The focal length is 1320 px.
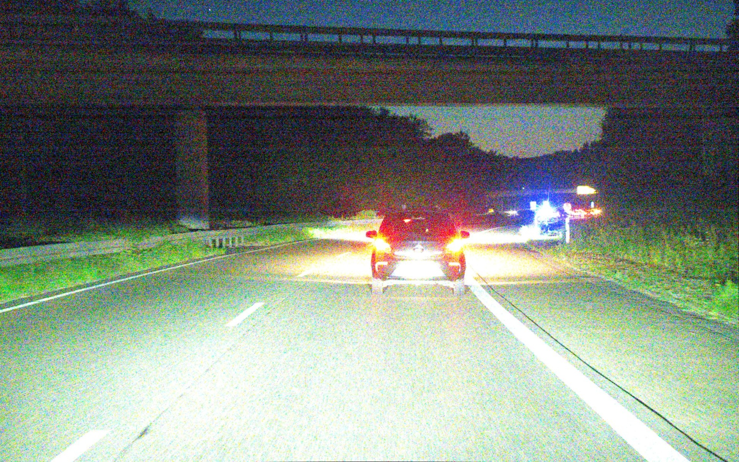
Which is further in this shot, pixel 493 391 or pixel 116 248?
pixel 116 248

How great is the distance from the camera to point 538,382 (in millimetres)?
11545

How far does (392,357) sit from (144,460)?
5669mm

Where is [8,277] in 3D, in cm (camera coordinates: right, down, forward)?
(-564, 80, 2074)

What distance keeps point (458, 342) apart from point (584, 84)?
3733cm

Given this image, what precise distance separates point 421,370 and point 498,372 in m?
0.71

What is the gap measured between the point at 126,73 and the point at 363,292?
72.7ft

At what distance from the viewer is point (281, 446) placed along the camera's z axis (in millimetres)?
8445

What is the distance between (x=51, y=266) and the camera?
79.1ft

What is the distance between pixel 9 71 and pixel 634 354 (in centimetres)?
3105

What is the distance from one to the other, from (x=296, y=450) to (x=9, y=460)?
174cm

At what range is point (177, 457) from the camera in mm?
8060

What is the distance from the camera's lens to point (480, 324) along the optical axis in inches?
675

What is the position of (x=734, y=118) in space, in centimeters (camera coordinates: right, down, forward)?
(1639, -479, 5880)

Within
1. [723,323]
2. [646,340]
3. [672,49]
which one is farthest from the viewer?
[672,49]

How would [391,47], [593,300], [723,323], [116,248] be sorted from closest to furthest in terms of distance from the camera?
1. [723,323]
2. [593,300]
3. [116,248]
4. [391,47]

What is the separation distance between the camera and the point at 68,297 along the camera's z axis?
70.1 ft

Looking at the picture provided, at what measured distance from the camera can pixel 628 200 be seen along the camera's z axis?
64.1m

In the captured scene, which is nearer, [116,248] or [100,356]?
[100,356]

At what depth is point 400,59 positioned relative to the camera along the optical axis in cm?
4616

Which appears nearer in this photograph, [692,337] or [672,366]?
[672,366]

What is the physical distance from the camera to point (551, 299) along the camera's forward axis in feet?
71.1

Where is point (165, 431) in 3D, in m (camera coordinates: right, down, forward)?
(-1.36, 1.38, 8.92)
